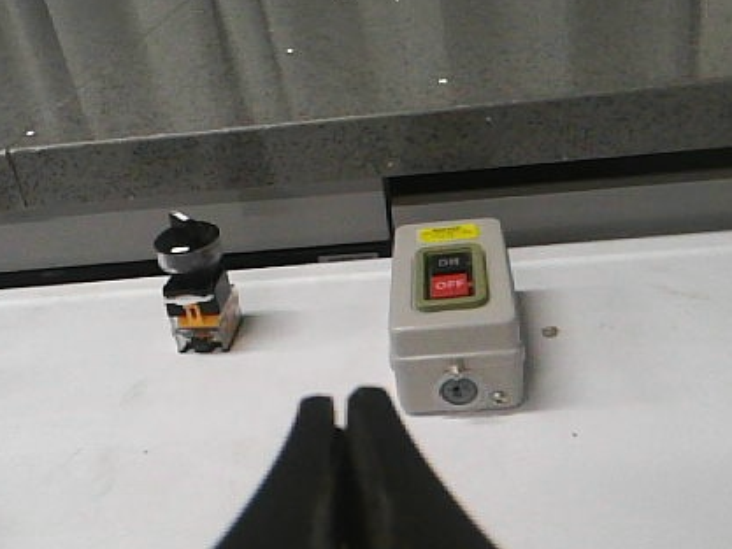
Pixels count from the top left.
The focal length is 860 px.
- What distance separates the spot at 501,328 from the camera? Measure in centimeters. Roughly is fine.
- Maybe 37 centimeters.
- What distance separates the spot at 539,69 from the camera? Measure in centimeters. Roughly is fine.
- Maybe 51 centimeters.
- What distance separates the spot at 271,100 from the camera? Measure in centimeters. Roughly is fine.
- Maybe 53 centimeters.
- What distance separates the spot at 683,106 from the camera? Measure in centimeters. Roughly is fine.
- Maybe 46 centimeters.
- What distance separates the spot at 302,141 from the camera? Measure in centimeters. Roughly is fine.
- Maybe 49 centimeters.
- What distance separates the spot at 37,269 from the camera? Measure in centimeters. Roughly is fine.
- Maybe 57 centimeters.
